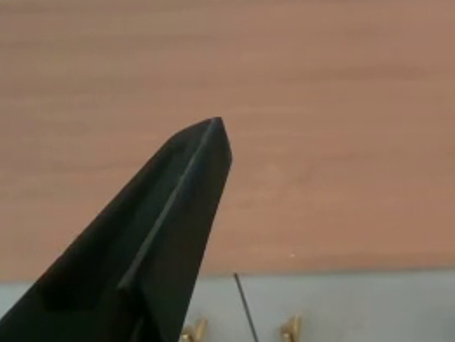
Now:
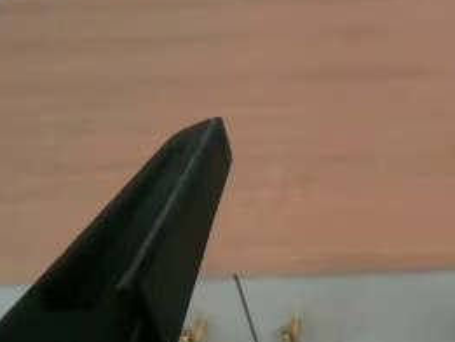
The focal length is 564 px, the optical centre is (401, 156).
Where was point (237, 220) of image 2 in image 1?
[237, 219]
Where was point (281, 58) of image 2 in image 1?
[281, 58]
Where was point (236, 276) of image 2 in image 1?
[236, 275]
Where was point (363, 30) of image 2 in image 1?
[363, 31]
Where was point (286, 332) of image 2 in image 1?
[286, 331]
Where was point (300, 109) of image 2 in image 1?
[300, 109]
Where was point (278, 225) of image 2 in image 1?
[277, 225]
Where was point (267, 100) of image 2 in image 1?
[267, 100]
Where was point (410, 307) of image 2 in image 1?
[409, 307]
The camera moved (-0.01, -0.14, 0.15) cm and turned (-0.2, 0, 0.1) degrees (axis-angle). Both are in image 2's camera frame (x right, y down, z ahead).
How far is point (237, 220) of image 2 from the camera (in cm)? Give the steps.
In image 1: (237, 219)
Lens distortion: small
Without the rotation = (237, 219) rotated by (0.2, 0, -0.1) degrees = (237, 217)
Disparity in y = 217 - 220 = -3 px, too small to triangulate
Depth ~ 43.0 cm
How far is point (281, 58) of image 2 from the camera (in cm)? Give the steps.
In image 1: (281, 58)
Lens distortion: small
Without the rotation = (281, 58) rotated by (0.2, 0, -0.1) degrees = (281, 56)
Disparity in y = 56 - 58 = -2 px, too small to triangulate
Depth ~ 63.3 cm
